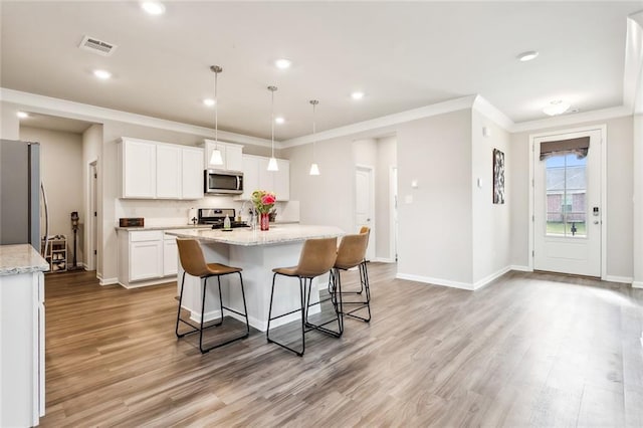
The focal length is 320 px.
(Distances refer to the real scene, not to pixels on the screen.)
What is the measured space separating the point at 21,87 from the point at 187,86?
6.92 feet

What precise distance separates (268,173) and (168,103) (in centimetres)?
249

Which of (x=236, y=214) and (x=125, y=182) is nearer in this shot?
(x=125, y=182)

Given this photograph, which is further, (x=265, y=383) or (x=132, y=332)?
(x=132, y=332)

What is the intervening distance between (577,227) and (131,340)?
6480mm

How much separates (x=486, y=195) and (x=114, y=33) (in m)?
4.96

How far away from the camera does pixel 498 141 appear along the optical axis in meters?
5.39

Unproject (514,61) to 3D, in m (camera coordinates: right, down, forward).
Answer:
(2.01, -1.58, 3.35)

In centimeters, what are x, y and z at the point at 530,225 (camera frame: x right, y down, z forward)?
(375, 21, 578)

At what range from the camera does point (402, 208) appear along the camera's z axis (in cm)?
522

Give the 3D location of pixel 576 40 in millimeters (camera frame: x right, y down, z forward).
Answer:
(2305, -1568, 2922)

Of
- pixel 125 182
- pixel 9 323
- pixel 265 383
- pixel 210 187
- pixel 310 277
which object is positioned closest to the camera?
pixel 9 323

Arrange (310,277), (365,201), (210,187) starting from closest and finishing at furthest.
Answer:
1. (310,277)
2. (210,187)
3. (365,201)

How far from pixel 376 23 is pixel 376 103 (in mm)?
2105

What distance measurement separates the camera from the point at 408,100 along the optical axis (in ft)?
15.0

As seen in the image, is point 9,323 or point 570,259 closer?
point 9,323

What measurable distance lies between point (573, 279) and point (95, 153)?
320 inches

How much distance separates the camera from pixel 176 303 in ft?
13.0

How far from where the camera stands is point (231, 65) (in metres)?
3.38

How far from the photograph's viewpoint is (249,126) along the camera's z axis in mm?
5902

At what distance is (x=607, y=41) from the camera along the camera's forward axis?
2.94 meters

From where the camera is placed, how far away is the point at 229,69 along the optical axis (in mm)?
3480

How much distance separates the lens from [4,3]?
7.79 ft
